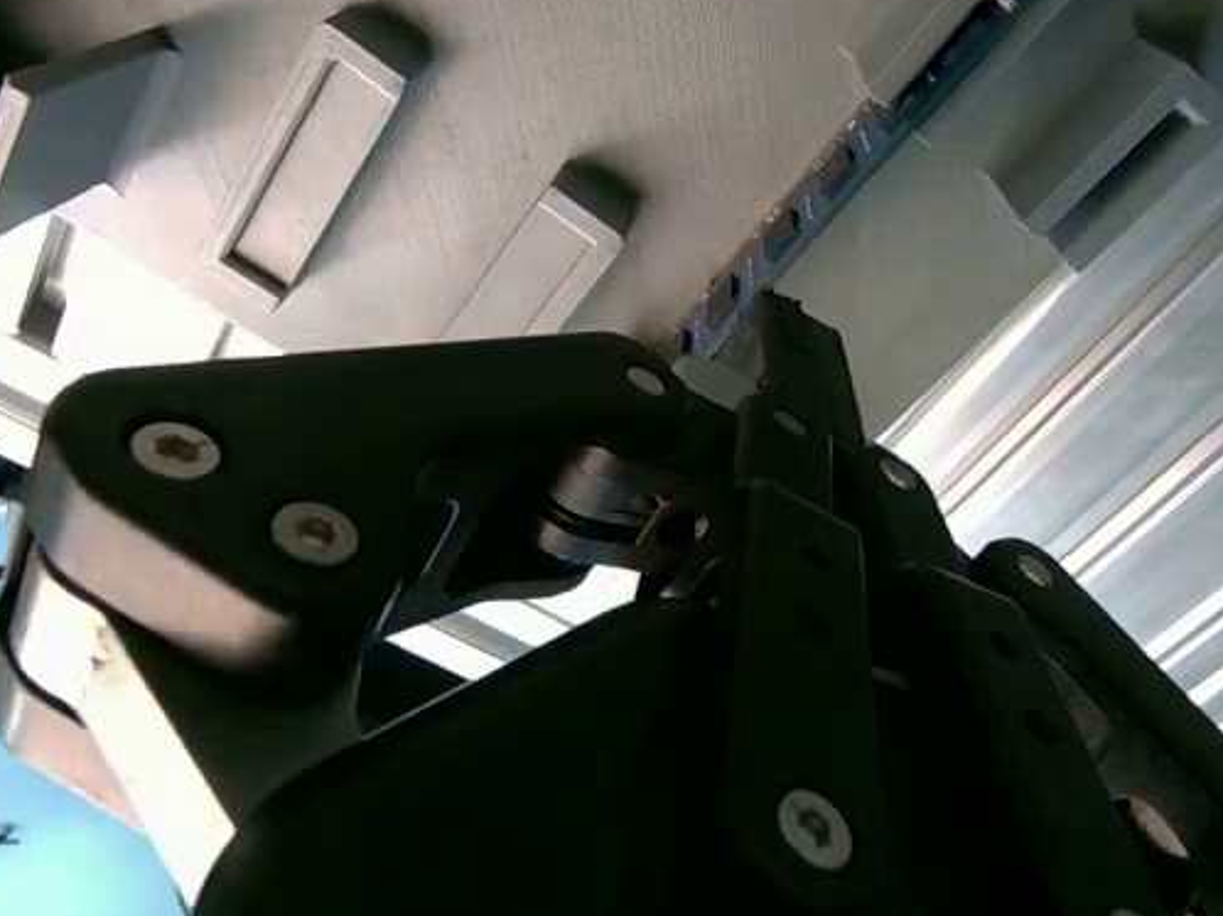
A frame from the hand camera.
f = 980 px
Operator: Measure the slotted gray block at column 362, row 60 for me, longest side. Give it in centimetres.
Robot: 6.0 cm.
Operator: Where along the depth axis is the slotted gray block at column 362, row 60, counting from the camera, in centimetres?
Robot: 16.8 cm.
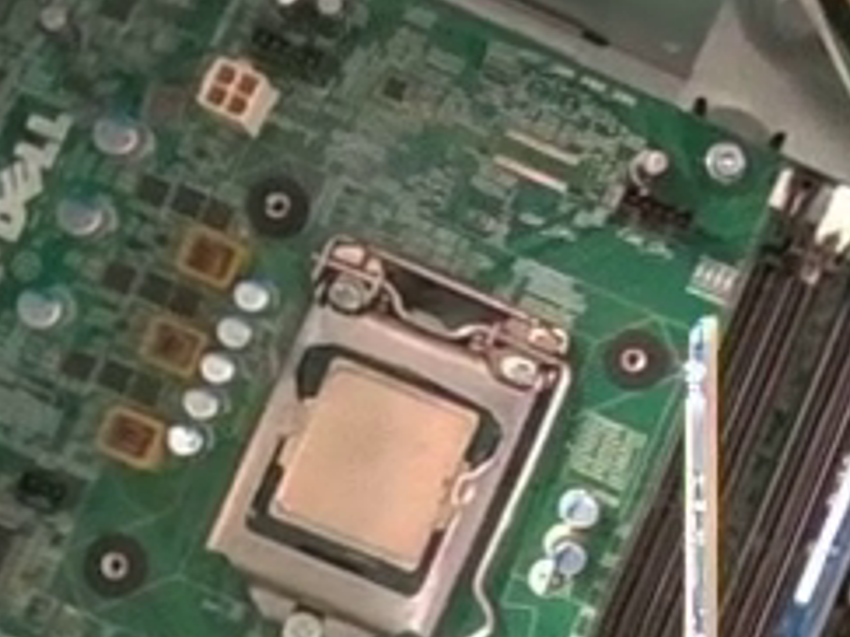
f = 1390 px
Operator: Measure the processor socket at column 397, row 439 for me, longest side. Give it in centimetres.
Robot: 6.8 cm.
Operator: Where along the depth axis is the processor socket at column 397, row 439, counting from the camera, in centimetres?
Robot: 26.4 cm.
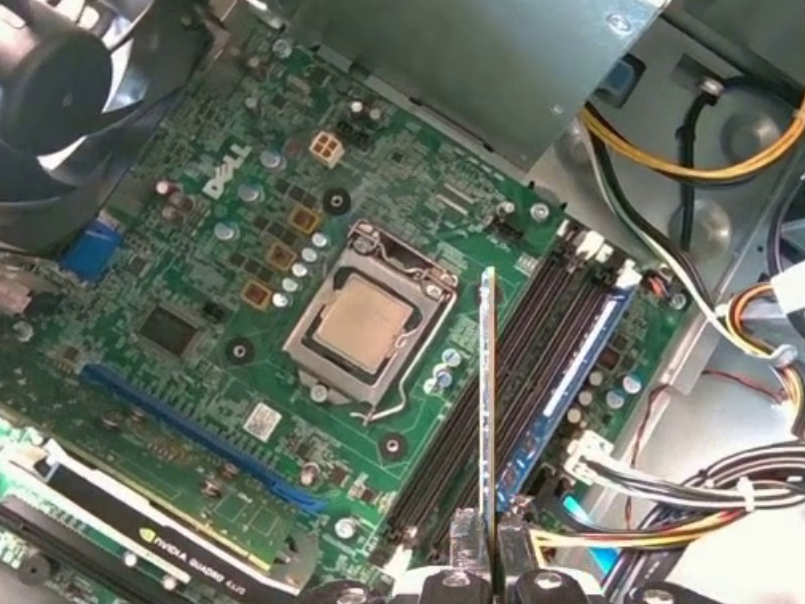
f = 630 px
Operator: Where along the depth axis is the processor socket at column 380, row 306, counting from the camera, in centimetres?
Robot: 26.6 cm.
